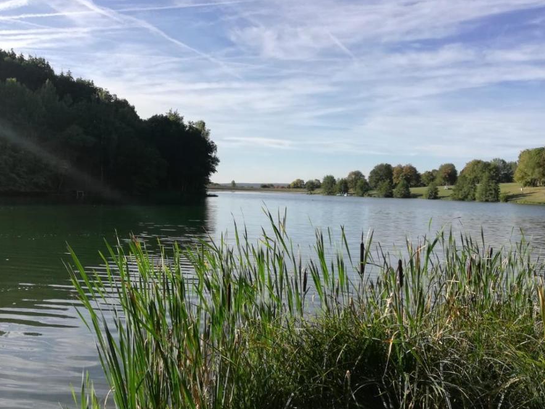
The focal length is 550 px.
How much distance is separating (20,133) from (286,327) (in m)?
54.3

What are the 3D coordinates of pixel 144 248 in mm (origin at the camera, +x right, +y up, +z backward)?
(-894, -308, -3851)

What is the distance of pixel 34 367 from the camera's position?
276 inches

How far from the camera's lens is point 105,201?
187 feet

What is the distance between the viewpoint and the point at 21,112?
2119 inches

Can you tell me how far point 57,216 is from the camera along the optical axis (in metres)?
32.6

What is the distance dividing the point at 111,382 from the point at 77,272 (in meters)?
12.1

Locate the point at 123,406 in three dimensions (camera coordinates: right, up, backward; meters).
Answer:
(-0.80, -1.09, -2.97)

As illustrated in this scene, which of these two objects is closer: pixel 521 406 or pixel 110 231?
pixel 521 406

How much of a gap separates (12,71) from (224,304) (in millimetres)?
80467

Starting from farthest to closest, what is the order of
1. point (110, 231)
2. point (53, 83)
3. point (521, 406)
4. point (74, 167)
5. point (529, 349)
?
point (53, 83) → point (74, 167) → point (110, 231) → point (529, 349) → point (521, 406)

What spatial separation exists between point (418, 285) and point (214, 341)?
68.0 inches

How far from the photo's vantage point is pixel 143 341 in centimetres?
322

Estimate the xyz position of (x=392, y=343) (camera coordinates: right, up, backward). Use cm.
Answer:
(75, -86, -341)

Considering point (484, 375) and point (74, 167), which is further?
point (74, 167)

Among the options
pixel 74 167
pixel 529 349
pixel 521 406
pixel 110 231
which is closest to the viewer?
pixel 521 406

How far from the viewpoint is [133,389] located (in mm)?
3010

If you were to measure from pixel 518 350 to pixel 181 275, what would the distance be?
7.32 feet

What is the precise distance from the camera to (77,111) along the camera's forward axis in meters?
60.9

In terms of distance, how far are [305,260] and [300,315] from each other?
36.5 ft

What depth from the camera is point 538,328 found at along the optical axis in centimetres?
419

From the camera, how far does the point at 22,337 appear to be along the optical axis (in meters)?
8.44

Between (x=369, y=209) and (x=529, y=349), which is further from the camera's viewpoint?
(x=369, y=209)
